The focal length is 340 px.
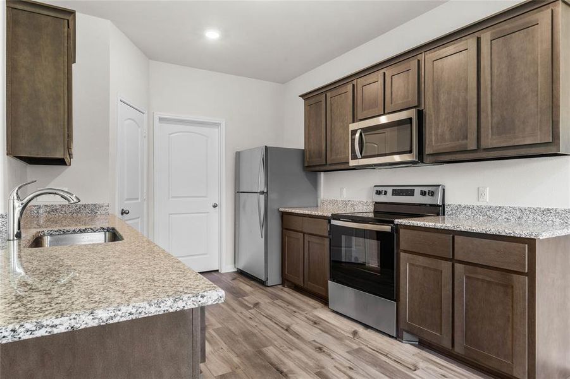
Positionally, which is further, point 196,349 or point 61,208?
point 61,208

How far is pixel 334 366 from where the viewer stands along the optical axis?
2189mm

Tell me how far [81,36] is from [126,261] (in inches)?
106

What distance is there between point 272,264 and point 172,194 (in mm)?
1533

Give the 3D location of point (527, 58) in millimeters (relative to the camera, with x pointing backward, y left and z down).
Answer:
(-2037, -1442, -781)

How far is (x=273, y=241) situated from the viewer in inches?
158

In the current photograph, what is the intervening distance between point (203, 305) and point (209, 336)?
2.10 m

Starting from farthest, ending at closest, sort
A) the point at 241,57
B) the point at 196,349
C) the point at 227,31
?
the point at 241,57, the point at 227,31, the point at 196,349

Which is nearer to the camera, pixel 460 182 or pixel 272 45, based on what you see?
pixel 460 182

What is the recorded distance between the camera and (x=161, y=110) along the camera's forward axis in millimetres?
4152

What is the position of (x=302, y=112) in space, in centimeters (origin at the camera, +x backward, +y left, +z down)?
(-461, -23, -104)

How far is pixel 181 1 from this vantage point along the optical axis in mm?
2797

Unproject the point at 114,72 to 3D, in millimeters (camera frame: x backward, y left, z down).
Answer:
(-3164, 1579, -1079)

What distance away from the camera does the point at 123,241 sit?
5.01 ft

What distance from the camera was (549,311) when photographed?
190 cm

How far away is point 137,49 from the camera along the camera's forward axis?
372cm

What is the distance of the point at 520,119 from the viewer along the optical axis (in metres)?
2.06

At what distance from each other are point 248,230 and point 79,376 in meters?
3.48

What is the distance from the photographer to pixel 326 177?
4199mm

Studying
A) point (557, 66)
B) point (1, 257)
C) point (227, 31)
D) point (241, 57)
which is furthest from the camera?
point (241, 57)

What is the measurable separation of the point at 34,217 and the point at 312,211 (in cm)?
237

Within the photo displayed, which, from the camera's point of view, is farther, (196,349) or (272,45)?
(272,45)

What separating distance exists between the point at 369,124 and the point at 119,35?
252 cm
